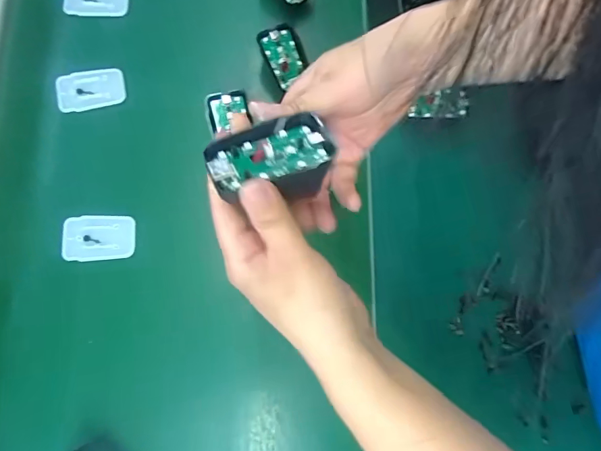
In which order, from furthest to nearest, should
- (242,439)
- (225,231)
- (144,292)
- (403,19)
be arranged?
(144,292) → (242,439) → (403,19) → (225,231)

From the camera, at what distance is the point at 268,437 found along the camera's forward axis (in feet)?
1.29

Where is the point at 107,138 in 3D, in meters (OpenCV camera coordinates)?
(-0.296, -0.134, 0.639)

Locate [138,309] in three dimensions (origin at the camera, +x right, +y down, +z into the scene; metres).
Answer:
(-0.194, 0.101, 0.499)

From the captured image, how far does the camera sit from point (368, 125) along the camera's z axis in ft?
0.94

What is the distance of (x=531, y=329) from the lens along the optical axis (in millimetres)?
420

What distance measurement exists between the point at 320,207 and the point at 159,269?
0.32m

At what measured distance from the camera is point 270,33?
0.44 m

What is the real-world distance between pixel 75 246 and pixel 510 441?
1.534 ft

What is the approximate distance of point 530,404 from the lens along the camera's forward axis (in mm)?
413

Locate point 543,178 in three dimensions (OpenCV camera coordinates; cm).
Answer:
(25.8, -5.0, 44.3)

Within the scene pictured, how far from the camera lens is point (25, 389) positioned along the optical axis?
0.44 m

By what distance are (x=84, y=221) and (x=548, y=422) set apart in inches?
19.76

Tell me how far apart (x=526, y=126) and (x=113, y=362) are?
517 millimetres

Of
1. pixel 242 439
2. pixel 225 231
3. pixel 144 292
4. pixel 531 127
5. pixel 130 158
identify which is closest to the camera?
pixel 225 231

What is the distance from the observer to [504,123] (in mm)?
439

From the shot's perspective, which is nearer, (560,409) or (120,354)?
(560,409)

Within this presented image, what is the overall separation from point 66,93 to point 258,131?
31.3 centimetres

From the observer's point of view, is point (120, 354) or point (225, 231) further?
point (120, 354)

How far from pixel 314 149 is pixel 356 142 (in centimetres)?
6.5

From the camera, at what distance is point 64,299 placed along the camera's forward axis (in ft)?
1.58

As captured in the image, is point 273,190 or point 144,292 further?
point 144,292

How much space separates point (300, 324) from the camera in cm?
22.3
